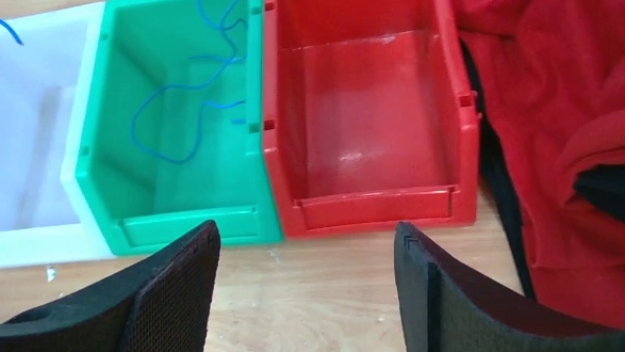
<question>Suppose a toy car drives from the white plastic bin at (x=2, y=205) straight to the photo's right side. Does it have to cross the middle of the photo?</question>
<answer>Yes.</answer>
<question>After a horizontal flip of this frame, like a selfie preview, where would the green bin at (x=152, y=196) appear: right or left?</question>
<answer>Right.</answer>
